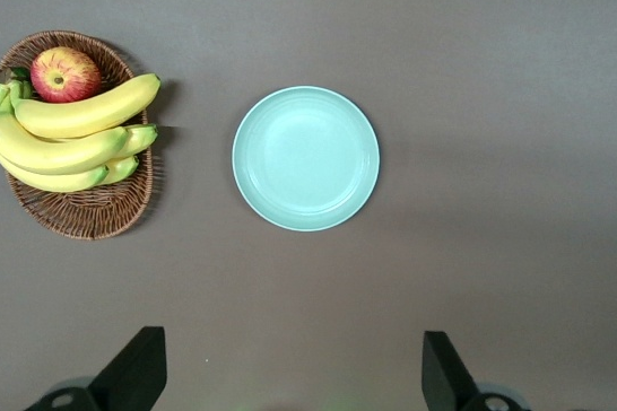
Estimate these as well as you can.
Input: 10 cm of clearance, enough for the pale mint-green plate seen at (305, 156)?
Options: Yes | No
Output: No
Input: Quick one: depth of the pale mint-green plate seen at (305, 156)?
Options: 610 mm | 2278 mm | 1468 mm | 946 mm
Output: 610 mm
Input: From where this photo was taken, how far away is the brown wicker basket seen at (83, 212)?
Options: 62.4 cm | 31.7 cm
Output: 62.4 cm
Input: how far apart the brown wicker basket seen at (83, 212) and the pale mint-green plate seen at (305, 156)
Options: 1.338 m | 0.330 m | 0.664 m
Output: 0.330 m
